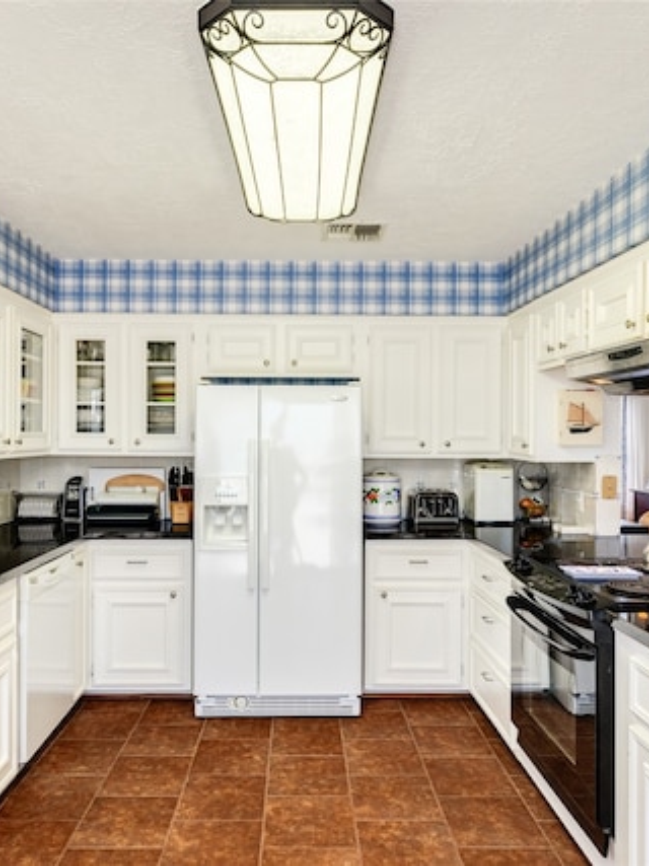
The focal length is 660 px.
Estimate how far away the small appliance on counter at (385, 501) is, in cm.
369.1
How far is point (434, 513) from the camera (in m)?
3.75
